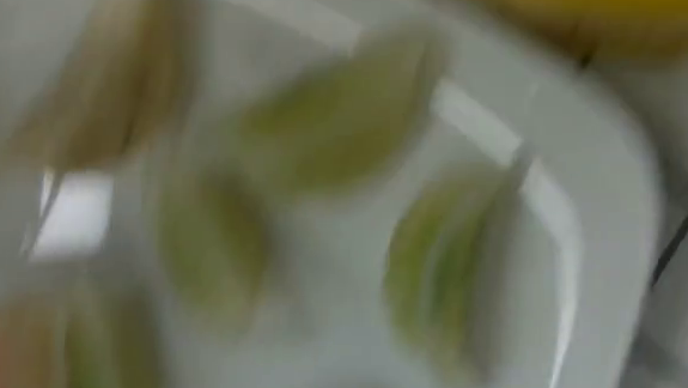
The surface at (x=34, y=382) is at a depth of 30.9 centimeters.
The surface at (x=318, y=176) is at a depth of 29.3 centimeters.
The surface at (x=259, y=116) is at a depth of 30.3 centimeters.
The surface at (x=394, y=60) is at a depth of 29.0 centimeters.
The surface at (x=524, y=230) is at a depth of 28.6 centimeters.
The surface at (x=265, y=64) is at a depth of 30.2 centimeters.
